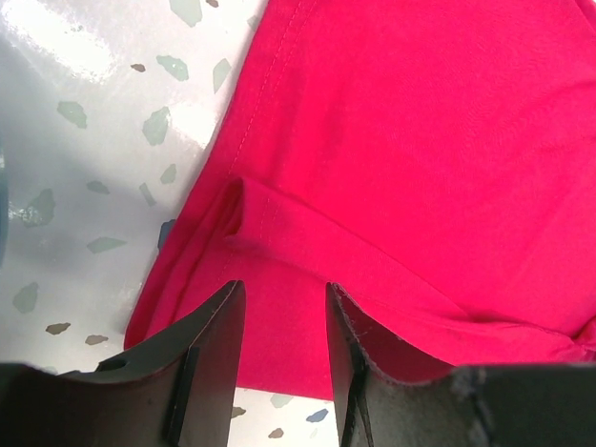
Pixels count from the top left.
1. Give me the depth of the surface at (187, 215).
6.8 in or so.
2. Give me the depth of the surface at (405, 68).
8.1 in or so.
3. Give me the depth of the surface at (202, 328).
3.7 in or so.
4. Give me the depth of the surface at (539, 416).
1.2 in or so.
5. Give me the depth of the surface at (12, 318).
6.1 in or so.
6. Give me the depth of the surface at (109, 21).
5.7 in or so.
